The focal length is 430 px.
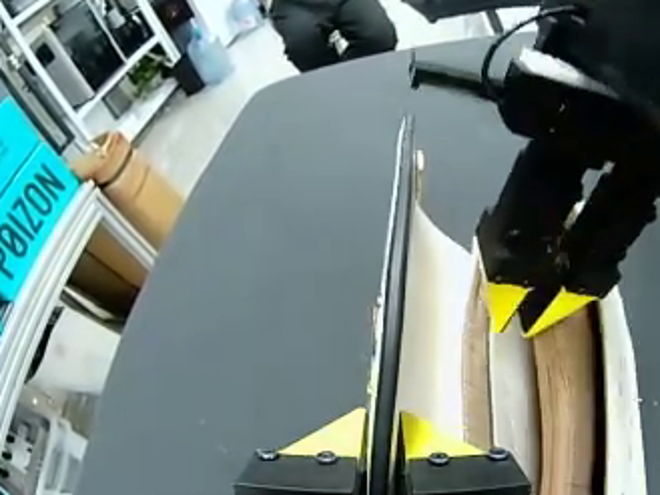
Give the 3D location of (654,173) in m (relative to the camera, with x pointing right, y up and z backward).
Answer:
(0.096, 0.024, -0.099)

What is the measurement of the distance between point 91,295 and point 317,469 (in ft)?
5.278

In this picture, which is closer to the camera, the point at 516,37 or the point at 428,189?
the point at 428,189

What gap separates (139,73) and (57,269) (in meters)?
3.234

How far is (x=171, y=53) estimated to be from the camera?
333.5 centimetres

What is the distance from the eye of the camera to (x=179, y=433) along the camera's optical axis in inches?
13.63

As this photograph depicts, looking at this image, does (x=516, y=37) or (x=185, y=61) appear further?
(x=185, y=61)

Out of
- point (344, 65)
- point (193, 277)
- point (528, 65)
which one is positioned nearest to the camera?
point (528, 65)

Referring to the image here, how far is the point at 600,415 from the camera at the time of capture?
17.3 cm

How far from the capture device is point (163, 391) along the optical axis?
385 mm

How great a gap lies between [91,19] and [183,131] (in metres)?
1.247

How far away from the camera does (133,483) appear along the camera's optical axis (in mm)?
330

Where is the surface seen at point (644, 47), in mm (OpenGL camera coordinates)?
(65, 44, -65)

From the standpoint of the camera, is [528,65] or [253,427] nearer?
[528,65]

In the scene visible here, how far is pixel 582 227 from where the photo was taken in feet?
0.439

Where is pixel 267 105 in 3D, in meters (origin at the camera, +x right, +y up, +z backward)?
(-0.108, 0.239, -0.684)

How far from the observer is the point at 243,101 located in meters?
2.830

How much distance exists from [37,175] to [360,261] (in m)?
0.850

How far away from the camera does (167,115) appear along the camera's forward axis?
338.1cm

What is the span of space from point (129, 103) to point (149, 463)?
12.172ft

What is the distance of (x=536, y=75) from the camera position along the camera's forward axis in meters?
0.088

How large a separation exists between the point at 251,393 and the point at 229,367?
3.9cm

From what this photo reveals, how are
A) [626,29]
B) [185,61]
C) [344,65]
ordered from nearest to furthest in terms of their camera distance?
[626,29]
[344,65]
[185,61]
